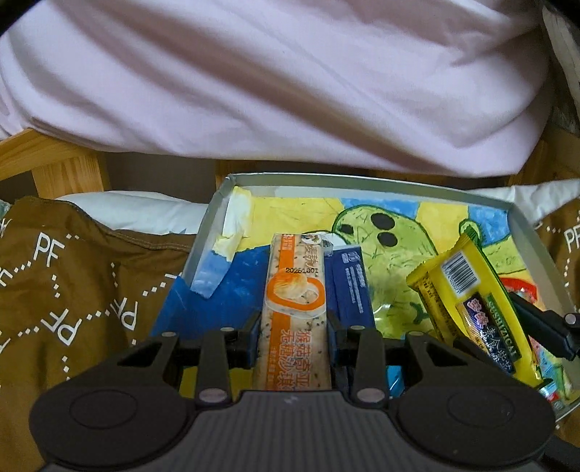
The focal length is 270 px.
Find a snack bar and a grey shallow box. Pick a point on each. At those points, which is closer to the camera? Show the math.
Snack bar: at (295, 312), depth ≈ 13.3 cm
Grey shallow box: at (399, 186), depth ≈ 27.3 cm
Depths: 13.3 < 27.3
Closer to the camera: snack bar
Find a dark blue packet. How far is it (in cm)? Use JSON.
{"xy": [353, 287], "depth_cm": 19.2}
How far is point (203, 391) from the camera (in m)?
0.060
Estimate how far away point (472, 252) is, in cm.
13.5
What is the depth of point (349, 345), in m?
0.098
